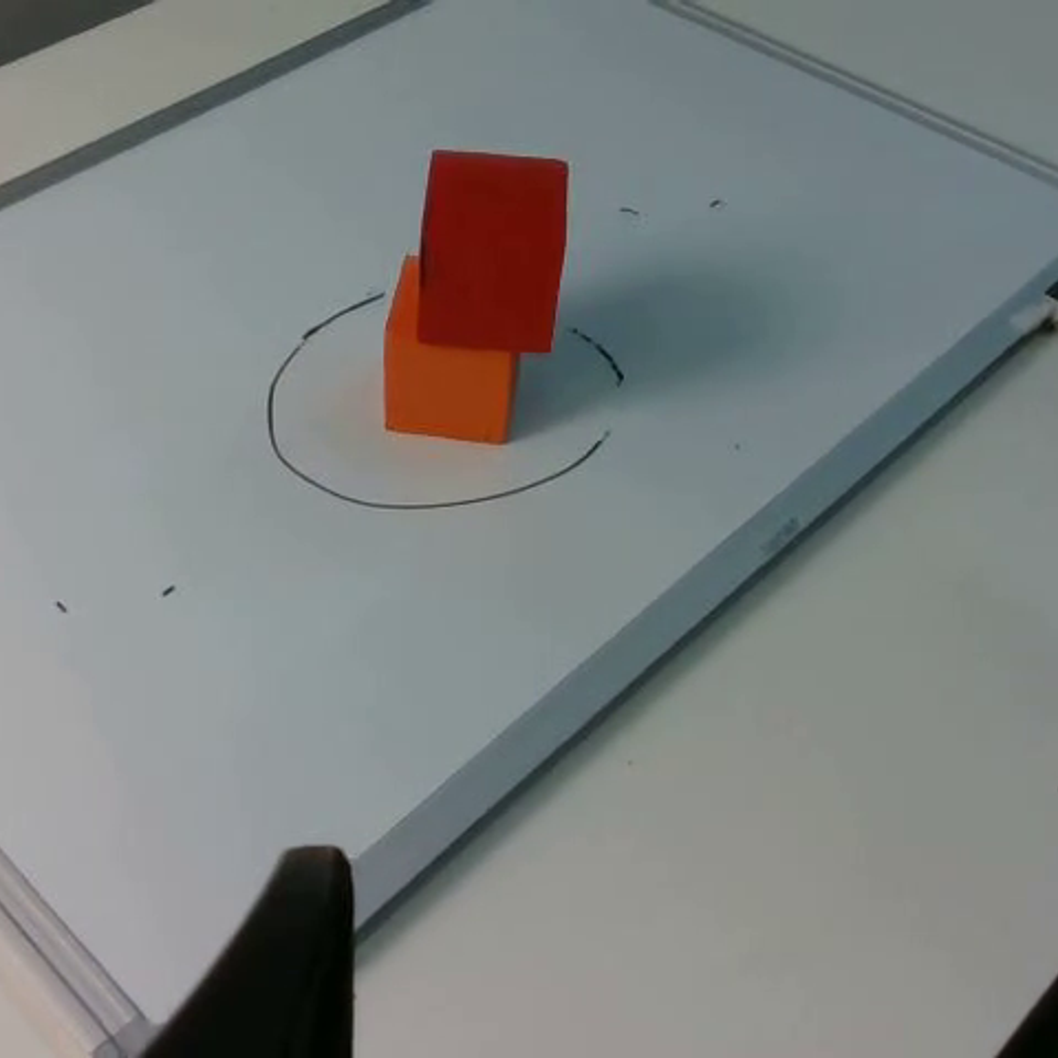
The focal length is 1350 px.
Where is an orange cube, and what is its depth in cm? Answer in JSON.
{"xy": [446, 384], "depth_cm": 51.2}
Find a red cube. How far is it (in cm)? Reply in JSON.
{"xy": [492, 245], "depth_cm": 46.7}
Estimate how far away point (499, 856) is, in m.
0.425
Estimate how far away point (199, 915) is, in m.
0.406
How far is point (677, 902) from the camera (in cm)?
41.5
